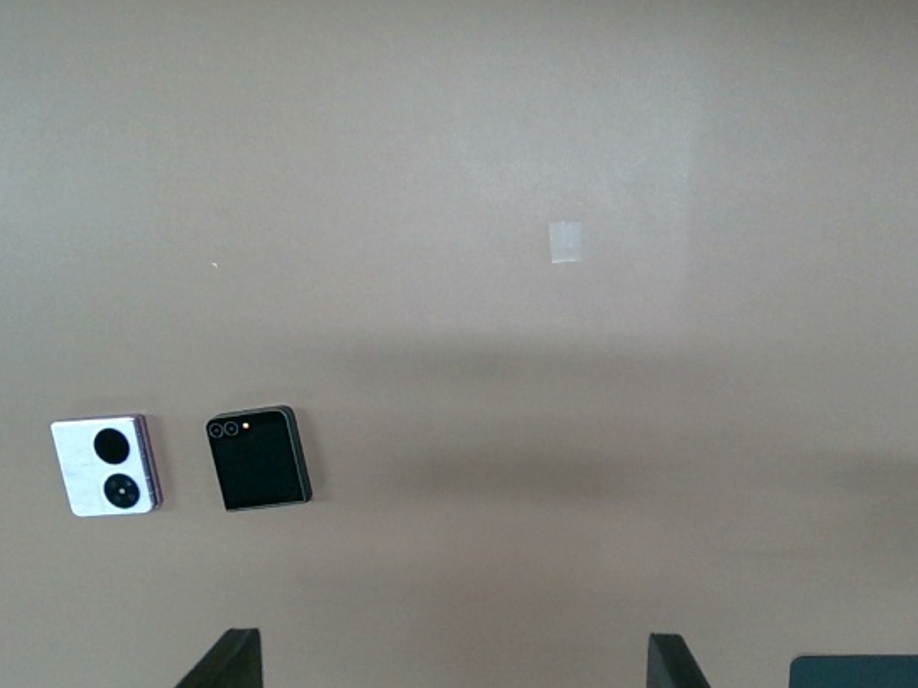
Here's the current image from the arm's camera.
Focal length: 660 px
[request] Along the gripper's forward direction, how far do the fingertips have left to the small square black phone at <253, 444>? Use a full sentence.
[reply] The forward distance from the fingertips along the approach axis to the small square black phone at <253, 444> is 0.376m.
